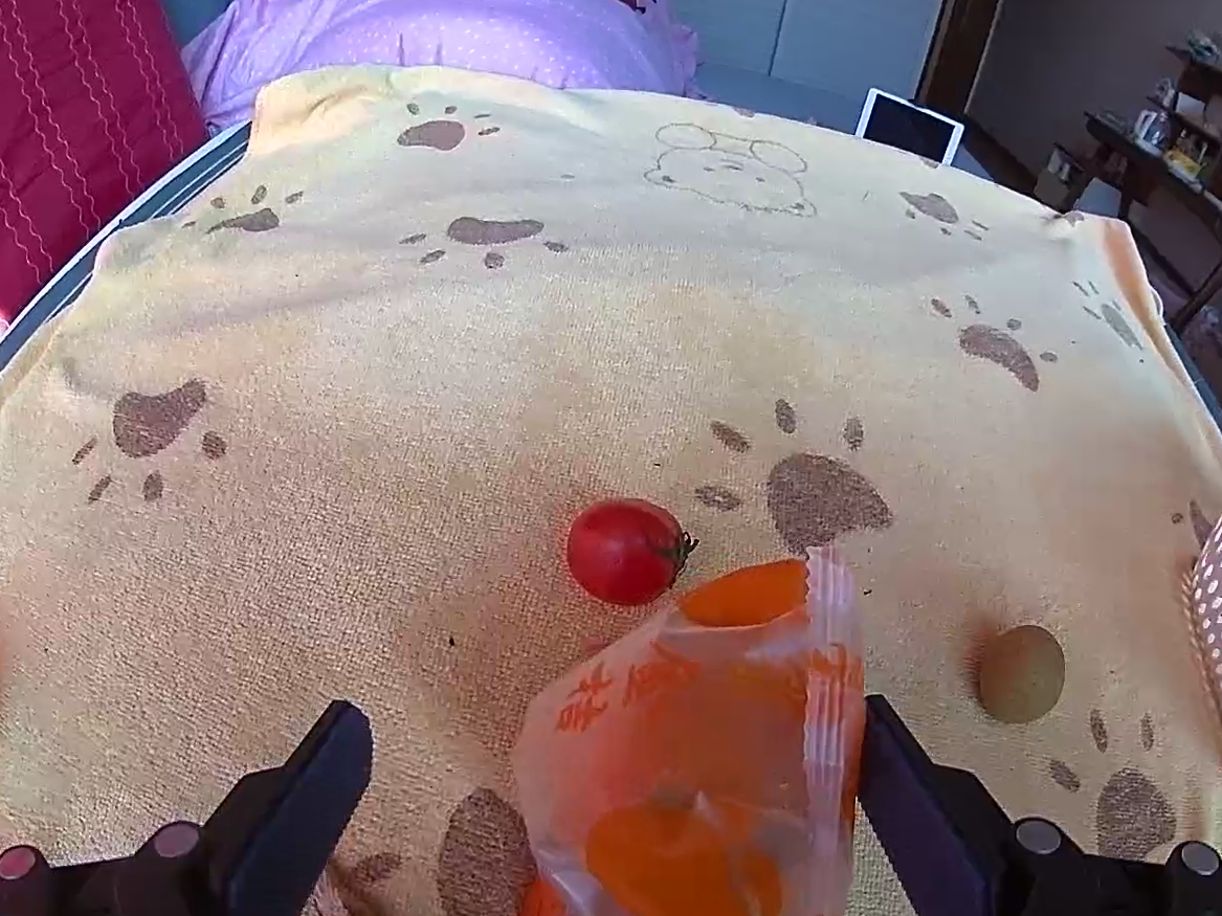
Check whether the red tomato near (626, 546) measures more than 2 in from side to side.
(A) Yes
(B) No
(B)
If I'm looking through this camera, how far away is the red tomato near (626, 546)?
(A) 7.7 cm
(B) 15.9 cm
(B)
